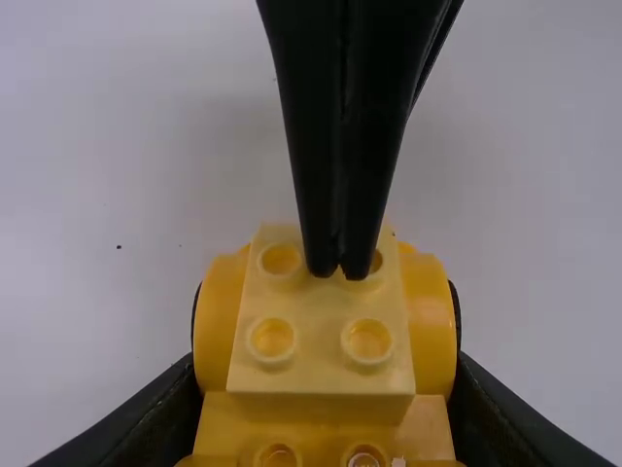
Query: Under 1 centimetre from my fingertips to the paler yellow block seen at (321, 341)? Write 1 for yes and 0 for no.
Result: 0
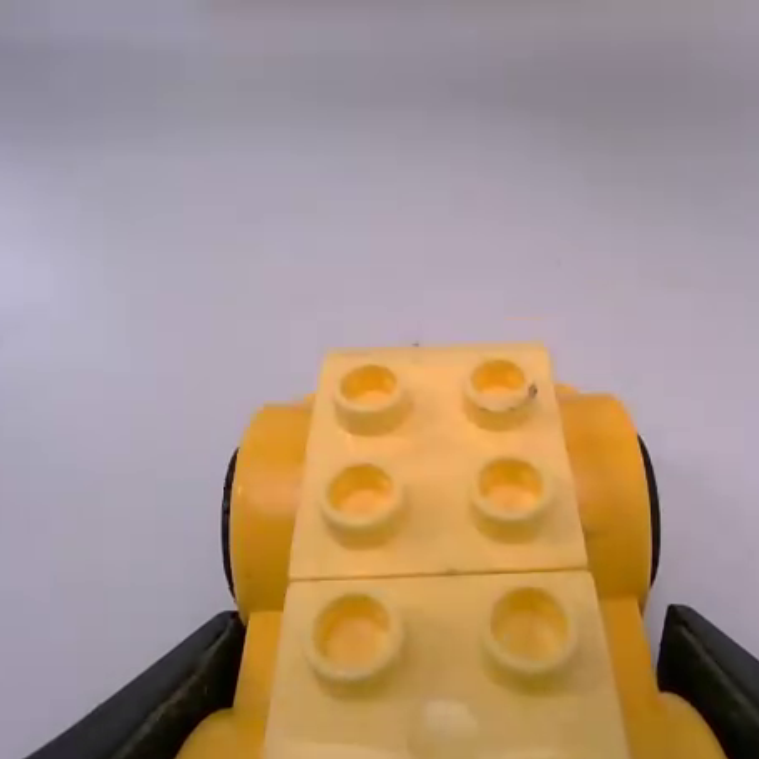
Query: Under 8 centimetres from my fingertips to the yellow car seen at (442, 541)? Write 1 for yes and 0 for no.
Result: 1
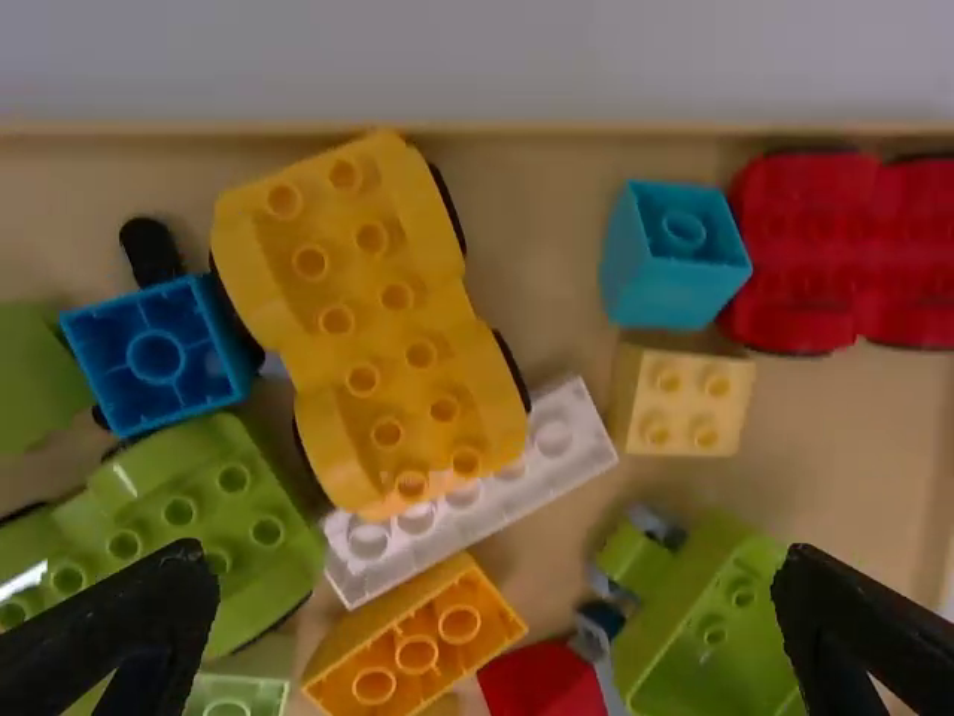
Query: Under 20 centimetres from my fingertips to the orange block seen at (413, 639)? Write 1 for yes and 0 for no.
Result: 1
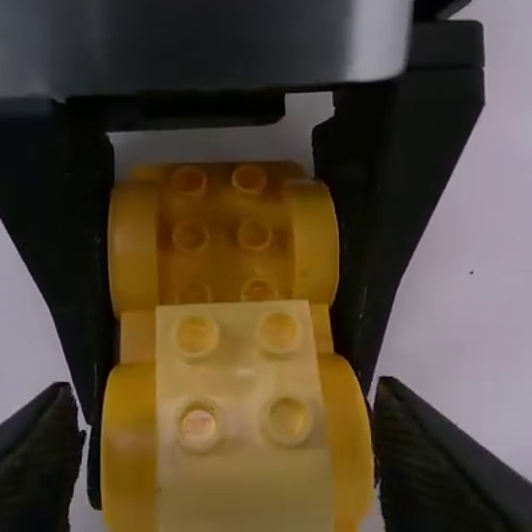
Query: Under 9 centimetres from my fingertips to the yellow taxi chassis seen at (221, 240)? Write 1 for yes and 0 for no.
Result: 1
